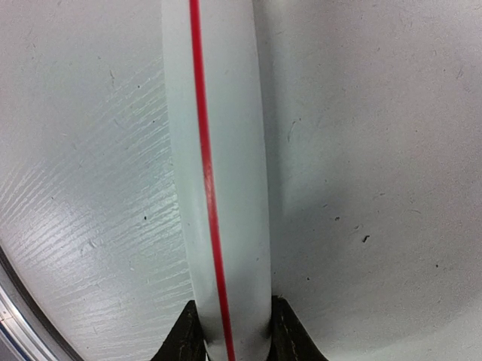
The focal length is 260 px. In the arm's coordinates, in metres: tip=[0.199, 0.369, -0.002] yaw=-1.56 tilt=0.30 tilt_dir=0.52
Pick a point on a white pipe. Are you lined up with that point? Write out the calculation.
White pipe: at (215, 112)
Where the gripper would land: (241, 310)
Error right in the image ≈ -0.005 m
Error up in the image ≈ 0.073 m
Image right, in the arm's axes = (cos(yaw), sin(yaw)) = (cos(-1.56), sin(-1.56)) = (0.011, -1.000)
Image up, in the arm's axes = (-sin(yaw), cos(yaw)) = (1.000, 0.011)
Move = error right × image right + error up × image up = -0.005 × (0.011, -1.000) + 0.073 × (1.000, 0.011) = (0.073, 0.006) m
New position = tip + move = (0.199, 0.369) + (0.073, 0.006) = (0.272, 0.375) m
Distance to move = √(0.073² + 0.006²) = 0.073 m
Lined up (within 0.02 m)? 0.073 ≥ 0.02, so no
